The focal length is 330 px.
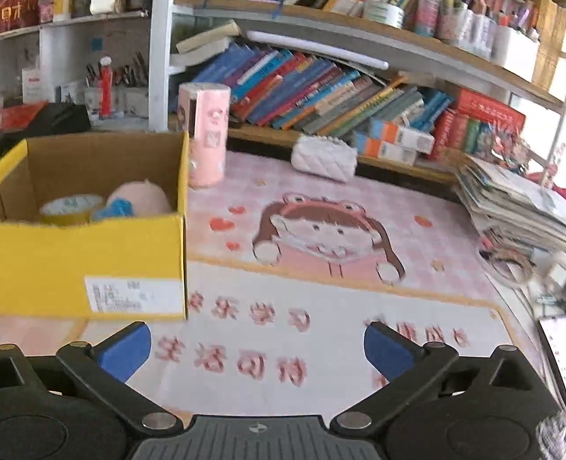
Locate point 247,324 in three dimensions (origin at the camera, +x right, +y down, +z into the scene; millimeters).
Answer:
(-34, 91, 309)

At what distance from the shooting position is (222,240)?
0.418 m

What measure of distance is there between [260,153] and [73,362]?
0.681 metres

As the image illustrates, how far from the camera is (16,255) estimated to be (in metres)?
0.211

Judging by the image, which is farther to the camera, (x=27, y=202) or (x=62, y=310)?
(x=27, y=202)

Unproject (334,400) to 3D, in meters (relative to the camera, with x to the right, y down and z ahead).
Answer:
(0.046, 0.143, 0.252)

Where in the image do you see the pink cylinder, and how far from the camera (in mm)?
(205,137), 486 mm

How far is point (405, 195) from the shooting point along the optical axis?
653 mm

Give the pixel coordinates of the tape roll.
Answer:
(68, 207)

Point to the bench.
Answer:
(356, 350)

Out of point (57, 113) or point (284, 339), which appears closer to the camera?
point (284, 339)

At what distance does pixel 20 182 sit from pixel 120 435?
43.5 centimetres

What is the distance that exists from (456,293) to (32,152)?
0.611m

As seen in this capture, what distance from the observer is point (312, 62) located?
0.661 m

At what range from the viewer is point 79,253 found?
0.746 ft

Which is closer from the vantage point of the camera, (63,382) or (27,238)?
(63,382)

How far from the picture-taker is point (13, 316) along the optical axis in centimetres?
24.4

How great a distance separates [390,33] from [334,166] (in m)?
0.306

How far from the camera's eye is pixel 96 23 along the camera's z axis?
79.2cm

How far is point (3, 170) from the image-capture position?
284 millimetres
